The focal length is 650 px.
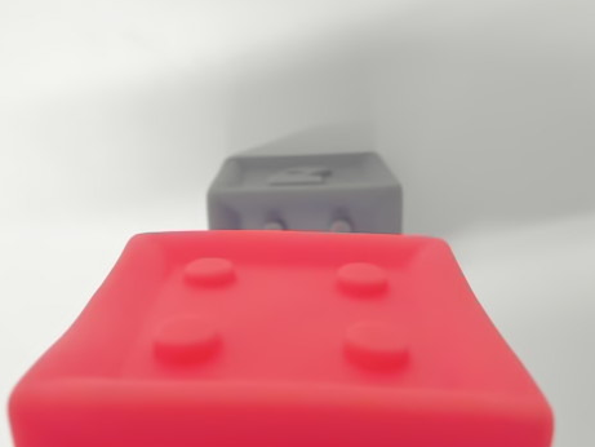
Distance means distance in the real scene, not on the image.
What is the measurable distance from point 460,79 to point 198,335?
17.7 cm

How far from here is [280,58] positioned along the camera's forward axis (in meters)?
0.22

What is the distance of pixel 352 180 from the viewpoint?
19.2 centimetres

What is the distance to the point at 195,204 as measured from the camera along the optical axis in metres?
0.24

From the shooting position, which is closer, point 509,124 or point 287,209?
point 287,209

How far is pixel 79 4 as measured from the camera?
21.9 cm

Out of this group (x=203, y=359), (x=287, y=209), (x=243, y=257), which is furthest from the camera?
(x=287, y=209)

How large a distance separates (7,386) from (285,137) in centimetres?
14.8

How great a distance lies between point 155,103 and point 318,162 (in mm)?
60

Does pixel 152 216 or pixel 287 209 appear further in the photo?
pixel 152 216

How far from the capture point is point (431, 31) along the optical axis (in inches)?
8.66

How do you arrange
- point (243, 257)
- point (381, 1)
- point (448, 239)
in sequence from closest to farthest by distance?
point (243, 257)
point (381, 1)
point (448, 239)

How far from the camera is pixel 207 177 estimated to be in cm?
23.4

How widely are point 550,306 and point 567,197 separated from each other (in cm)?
4.2

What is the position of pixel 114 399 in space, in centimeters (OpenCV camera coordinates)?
(-1.9, 1.8, 6.6)

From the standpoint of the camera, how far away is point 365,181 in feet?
0.61

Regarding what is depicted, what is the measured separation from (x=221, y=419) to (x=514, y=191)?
19.1cm

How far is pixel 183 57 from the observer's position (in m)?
0.22

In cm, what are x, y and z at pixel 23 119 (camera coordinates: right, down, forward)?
(-9.5, -3.6, 22.9)

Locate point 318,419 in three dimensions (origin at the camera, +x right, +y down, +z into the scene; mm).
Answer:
(2, 20, 66)

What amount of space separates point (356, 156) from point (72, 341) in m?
0.17

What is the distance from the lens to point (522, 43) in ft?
0.72

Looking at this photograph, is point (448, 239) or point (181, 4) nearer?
point (181, 4)
